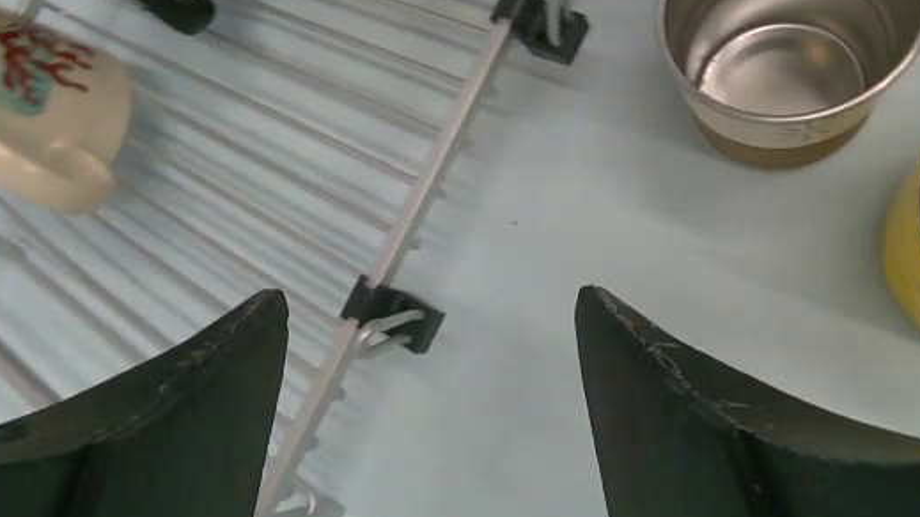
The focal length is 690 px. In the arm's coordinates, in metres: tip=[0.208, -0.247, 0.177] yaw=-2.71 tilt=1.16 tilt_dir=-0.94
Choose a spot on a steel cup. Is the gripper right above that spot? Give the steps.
Steel cup: at (791, 41)
Spot straight below the gripper: (596, 345)
Offset right in the picture ≈ 0.088 m
Offset up in the picture ≈ 0.117 m
Picture right, in the arm's axes = (cos(yaw), sin(yaw)) = (cos(-2.71), sin(-2.71)) = (-0.908, -0.418)
Picture up, in the arm's axes = (-sin(yaw), cos(yaw)) = (0.418, -0.908)
Move = offset right × picture right + offset up × picture up = 0.088 × (-0.908, -0.418) + 0.117 × (0.418, -0.908) = (-0.031, -0.143) m
New position = tip + move = (0.208, -0.247) + (-0.031, -0.143) = (0.177, -0.390) m
Distance to move = √((-0.031)² + (-0.143)²) = 0.146 m
Lined up (within 0.02 m)? 0.146 ≥ 0.02, so no
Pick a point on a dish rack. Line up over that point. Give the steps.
Dish rack: at (311, 131)
Spot straight below the gripper: (596, 345)
Offset right in the picture ≈ -0.146 m
Offset up in the picture ≈ 0.119 m
Picture right, in the arm's axes = (cos(yaw), sin(yaw)) = (cos(-2.71), sin(-2.71)) = (-0.908, -0.418)
Picture up, in the arm's axes = (-sin(yaw), cos(yaw)) = (0.418, -0.908)
Move = offset right × picture right + offset up × picture up = -0.146 × (-0.908, -0.418) + 0.119 × (0.418, -0.908) = (0.182, -0.047) m
New position = tip + move = (0.208, -0.247) + (0.182, -0.047) = (0.390, -0.294) m
Distance to move = √(0.182² + (-0.047)²) = 0.188 m
Lined up before moving (within 0.02 m)? 0.188 ≥ 0.02, so no
